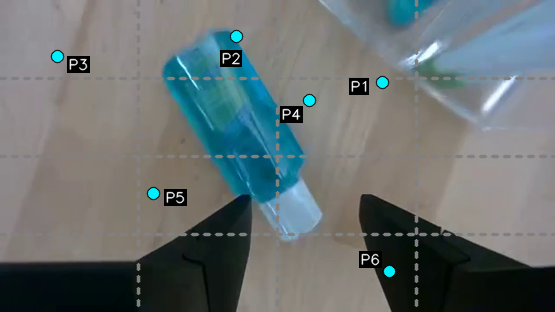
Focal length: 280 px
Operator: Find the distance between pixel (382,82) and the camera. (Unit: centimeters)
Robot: Approximately 13.8 cm.
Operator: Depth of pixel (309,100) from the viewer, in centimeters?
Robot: 13.5 cm or so.
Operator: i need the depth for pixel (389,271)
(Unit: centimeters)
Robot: I'd say 8.3 cm.
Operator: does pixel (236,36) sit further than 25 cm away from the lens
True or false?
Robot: False
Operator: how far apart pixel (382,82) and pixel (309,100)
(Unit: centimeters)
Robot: My estimate is 3.8 cm.
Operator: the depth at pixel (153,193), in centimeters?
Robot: It's about 12.9 cm away.
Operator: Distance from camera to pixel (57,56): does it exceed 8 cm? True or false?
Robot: True
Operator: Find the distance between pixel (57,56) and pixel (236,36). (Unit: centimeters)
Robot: That's roughly 7.9 cm.
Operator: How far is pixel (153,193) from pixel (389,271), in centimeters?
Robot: Best guess: 10.3 cm.
